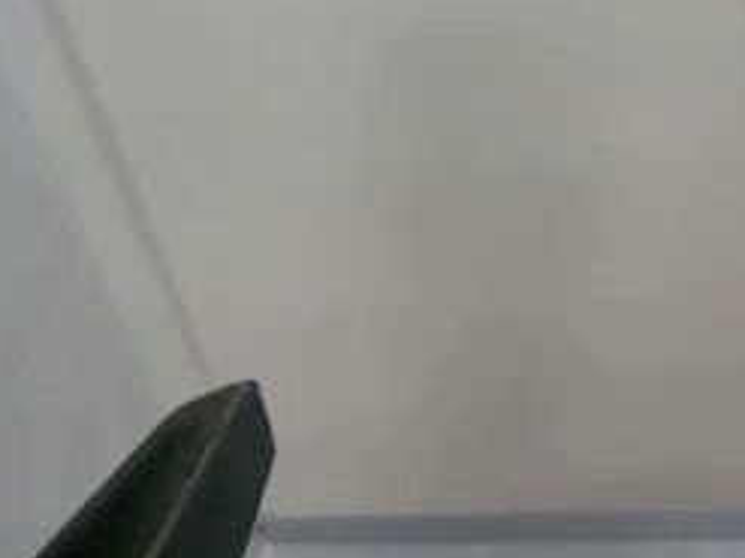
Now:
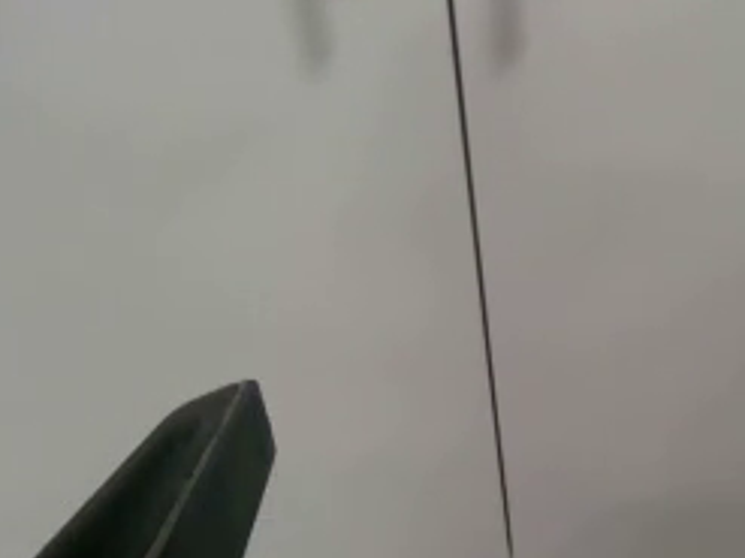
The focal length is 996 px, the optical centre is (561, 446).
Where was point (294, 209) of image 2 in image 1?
[699, 146]
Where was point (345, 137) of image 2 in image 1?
out of view
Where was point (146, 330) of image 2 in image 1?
[526, 263]
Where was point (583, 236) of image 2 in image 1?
out of view
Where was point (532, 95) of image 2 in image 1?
out of view
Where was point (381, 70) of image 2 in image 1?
out of view
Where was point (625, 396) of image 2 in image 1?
out of view
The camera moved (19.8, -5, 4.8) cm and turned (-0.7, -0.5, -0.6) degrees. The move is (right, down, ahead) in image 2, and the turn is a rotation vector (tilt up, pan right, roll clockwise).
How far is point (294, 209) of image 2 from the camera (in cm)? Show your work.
In image 1: (699, 146)
Lens distortion: small
With the camera's turn undone = (699, 146) rotated by (0.7, 0.5, 0.6) degrees = (712, 134)
Parallax in x = 712 − 294 = 418 px
Pixels from centre = 712 − 561 = 151 px
Depth = (focal length × move right − pixels from centre × move ahead) / parallax = (996 × 19.8 − 151 × 4.8) / 418 = (19720.8 − 724.8) / 418 = 18996 / 418 = 45.4 cm
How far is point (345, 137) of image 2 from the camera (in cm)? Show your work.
In image 1: out of view, so can't triangulate
Depth by eye ≈ 42.6 cm
